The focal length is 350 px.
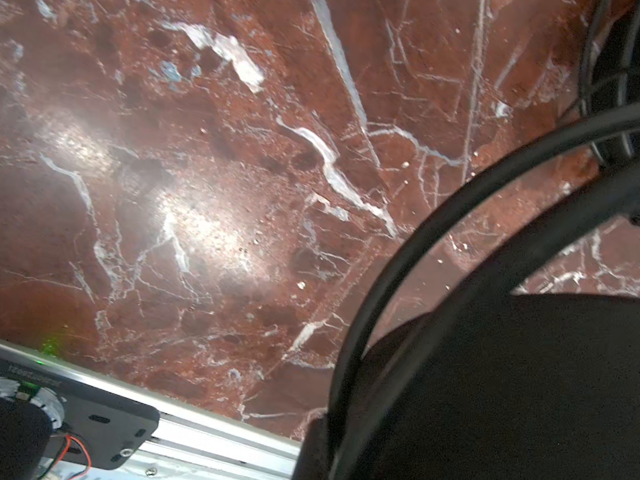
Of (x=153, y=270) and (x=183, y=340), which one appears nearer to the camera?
(x=153, y=270)

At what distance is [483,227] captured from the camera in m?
0.302

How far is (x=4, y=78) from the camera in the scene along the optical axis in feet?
0.605

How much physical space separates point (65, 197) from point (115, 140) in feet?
0.151

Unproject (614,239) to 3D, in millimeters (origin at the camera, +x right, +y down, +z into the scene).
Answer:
(312, -1, 353)

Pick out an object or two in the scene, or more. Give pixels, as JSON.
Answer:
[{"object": "springy wire headband", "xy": [620, 53]}]

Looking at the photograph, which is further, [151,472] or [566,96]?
[151,472]

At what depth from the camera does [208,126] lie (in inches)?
8.45

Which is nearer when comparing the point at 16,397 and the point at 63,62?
the point at 63,62

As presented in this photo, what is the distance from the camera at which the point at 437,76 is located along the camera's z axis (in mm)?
229

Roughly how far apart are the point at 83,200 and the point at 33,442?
16.0cm

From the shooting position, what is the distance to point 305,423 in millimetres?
377

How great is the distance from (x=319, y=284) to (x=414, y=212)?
0.309 ft

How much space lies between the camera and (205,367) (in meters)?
0.307

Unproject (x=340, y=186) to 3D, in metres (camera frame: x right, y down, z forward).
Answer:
(0.015, -0.036, 0.252)

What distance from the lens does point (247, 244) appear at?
259 millimetres

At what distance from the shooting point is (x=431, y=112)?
24.0cm

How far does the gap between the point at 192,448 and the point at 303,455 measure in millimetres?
329
